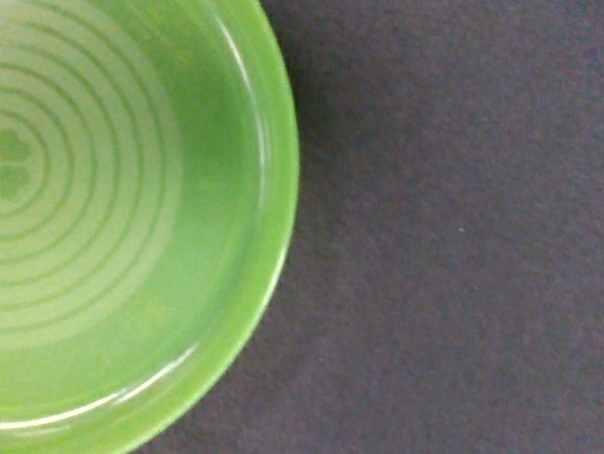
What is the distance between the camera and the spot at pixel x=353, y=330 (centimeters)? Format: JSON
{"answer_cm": 20.0}
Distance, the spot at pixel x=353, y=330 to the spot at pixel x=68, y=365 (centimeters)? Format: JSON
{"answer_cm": 8.6}
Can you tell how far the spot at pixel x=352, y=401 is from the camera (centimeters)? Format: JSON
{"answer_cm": 20.0}
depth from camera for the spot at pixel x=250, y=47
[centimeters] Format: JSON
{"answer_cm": 18.8}
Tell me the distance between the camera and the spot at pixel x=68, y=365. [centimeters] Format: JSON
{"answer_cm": 19.5}
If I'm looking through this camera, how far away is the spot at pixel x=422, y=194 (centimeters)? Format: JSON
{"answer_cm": 20.0}
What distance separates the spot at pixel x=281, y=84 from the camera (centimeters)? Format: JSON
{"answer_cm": 18.0}
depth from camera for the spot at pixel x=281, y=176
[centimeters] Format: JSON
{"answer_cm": 18.4}
